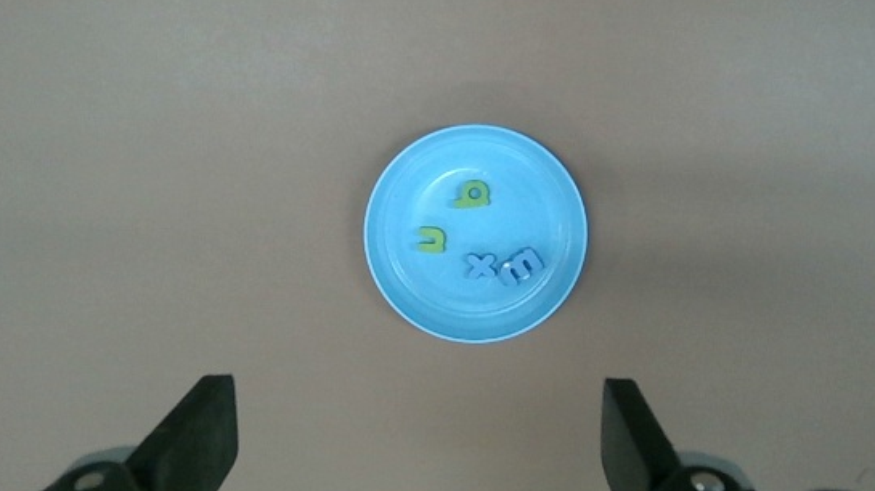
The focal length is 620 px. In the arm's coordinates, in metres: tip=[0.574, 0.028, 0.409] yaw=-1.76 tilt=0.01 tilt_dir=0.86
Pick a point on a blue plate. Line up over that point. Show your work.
Blue plate: pixel (476, 227)
Going straight down, the gripper lands at: (453, 209)
Offset right in the image ≈ 0.020 m
Offset up in the image ≈ -0.016 m
Image right, in the arm's axes = (cos(yaw), sin(yaw)) = (cos(-1.76), sin(-1.76)) = (-0.188, -0.982)
Image up, in the arm's axes = (-sin(yaw), cos(yaw)) = (0.982, -0.188)
Move = offset right · image right + offset up · image up = 0.020 · (-0.188, -0.982) + (-0.016) · (0.982, -0.188) = (-0.019, -0.017) m
Target = tip + move = (0.574, 0.028) + (-0.019, -0.017) = (0.555, 0.011) m
Distance to move = √((-0.019)² + (-0.017)²) = 0.025 m
Lined up before the move (within 0.02 m)? 0.025 ≥ 0.02, so no
